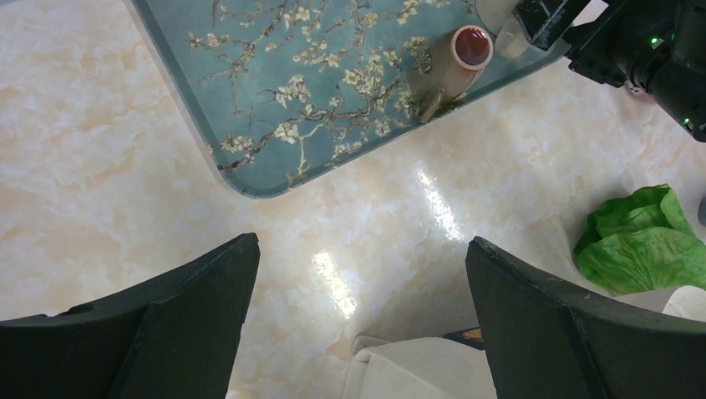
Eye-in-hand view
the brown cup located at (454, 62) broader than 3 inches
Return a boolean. false
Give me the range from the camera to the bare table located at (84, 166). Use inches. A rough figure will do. The camera is 14 inches from the bare table located at (84, 166).
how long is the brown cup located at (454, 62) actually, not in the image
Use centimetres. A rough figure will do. Around 10 centimetres, longest side.
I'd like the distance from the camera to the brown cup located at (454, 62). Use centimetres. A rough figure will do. 33 centimetres.
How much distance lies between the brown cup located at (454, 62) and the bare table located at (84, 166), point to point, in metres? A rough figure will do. Close to 0.37 metres.
